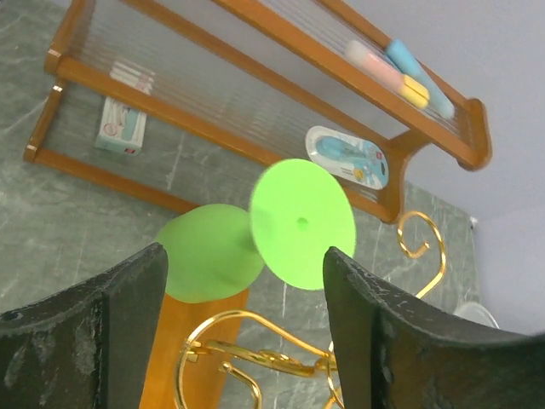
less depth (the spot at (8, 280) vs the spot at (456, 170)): The spot at (8, 280).
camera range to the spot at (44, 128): 43.2 centimeters.
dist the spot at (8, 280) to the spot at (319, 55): 41.0 centimeters.
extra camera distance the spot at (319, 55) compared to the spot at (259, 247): 16.0 centimeters.
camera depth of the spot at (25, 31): 48.2 centimeters.
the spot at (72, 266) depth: 43.7 centimeters.
